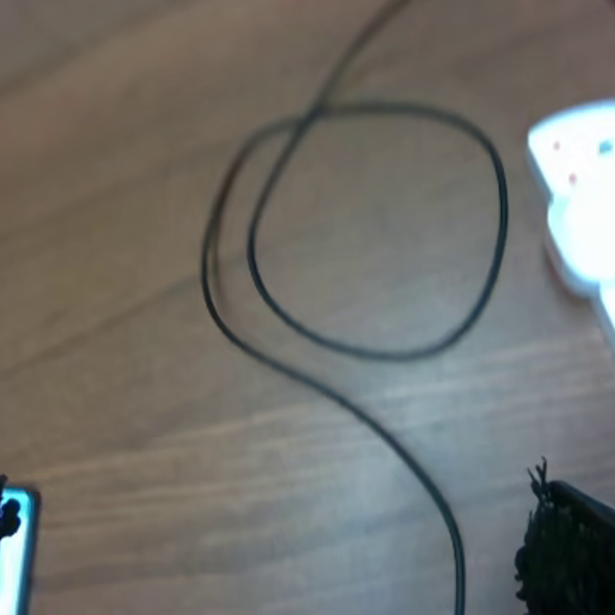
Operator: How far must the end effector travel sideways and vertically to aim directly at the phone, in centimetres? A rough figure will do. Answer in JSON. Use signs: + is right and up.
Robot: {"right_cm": -18, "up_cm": -26}
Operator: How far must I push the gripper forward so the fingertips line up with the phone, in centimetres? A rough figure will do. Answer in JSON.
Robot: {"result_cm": 21}
